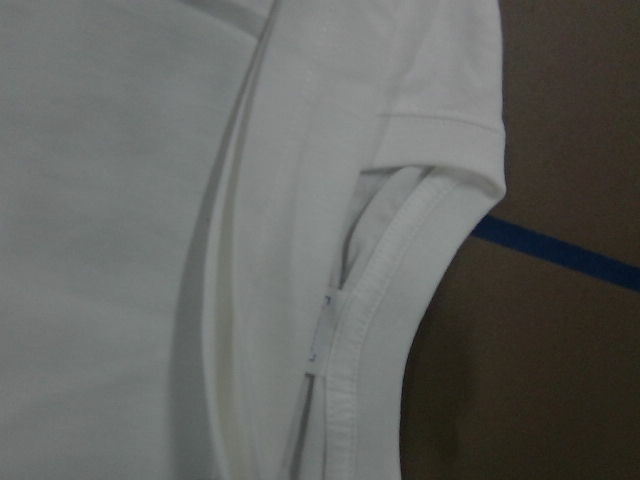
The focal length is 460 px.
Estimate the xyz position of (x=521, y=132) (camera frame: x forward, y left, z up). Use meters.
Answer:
(0.184, -0.080, 0.042)

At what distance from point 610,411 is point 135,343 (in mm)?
179

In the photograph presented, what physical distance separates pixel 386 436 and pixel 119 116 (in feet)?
0.452

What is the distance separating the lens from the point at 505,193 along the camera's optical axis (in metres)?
0.180

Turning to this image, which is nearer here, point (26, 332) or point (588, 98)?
point (26, 332)

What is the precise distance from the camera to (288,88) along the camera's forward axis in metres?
0.162

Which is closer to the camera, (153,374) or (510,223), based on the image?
(153,374)

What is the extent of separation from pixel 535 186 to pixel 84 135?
16.4 centimetres

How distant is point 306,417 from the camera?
0.498 ft

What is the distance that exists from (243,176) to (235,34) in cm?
5.0

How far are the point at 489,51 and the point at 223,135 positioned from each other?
10.9 centimetres

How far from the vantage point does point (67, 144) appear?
14.4 cm

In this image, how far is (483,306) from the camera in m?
0.173

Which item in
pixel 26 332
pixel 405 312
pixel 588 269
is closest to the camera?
pixel 26 332

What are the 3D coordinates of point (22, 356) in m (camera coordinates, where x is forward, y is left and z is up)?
(0.135, 0.088, -0.035)

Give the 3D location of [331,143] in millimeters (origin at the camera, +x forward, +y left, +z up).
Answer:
(163, -4, 33)

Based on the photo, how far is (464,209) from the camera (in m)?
0.172

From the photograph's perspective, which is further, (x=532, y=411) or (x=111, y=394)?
(x=532, y=411)

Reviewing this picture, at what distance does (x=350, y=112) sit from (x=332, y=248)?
5.0 cm

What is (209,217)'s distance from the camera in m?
0.151

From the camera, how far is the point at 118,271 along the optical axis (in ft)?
0.471

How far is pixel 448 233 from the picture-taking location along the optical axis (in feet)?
0.557

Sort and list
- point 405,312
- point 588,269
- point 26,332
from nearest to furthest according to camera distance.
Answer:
point 26,332
point 405,312
point 588,269
